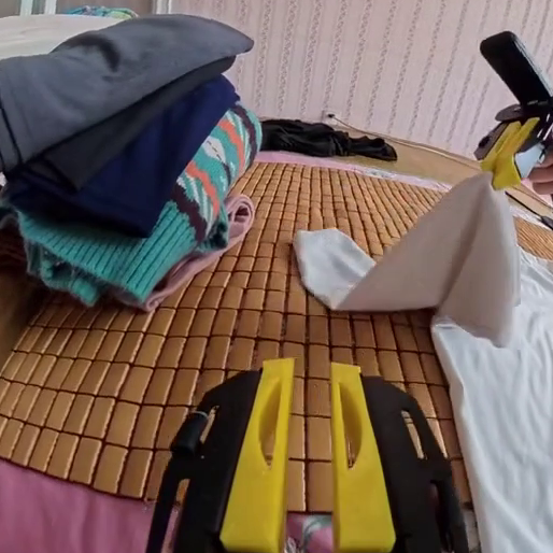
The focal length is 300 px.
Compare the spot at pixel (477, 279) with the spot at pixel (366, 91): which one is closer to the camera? The spot at pixel (477, 279).
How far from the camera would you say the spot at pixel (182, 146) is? 29.7 cm.
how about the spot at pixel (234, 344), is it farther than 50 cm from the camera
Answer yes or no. No.
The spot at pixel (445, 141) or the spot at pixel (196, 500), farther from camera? The spot at pixel (445, 141).
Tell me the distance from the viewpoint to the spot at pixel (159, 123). 30.0 cm.
